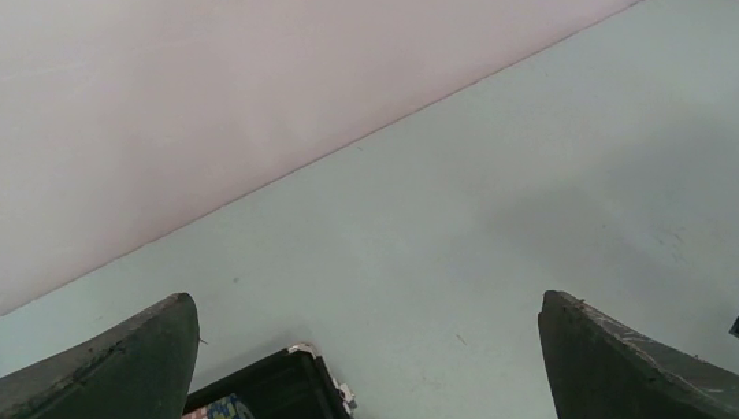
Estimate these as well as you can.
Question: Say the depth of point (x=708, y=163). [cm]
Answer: That's 49.6 cm.

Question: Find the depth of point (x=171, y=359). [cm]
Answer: Depth: 12.9 cm.

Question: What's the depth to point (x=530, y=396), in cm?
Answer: Looks like 39.2 cm.

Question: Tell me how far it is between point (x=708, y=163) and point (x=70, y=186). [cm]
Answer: Best guess: 53.0 cm.

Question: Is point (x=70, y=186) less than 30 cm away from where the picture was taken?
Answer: No

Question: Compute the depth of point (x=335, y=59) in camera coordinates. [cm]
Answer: 52.4 cm, roughly.

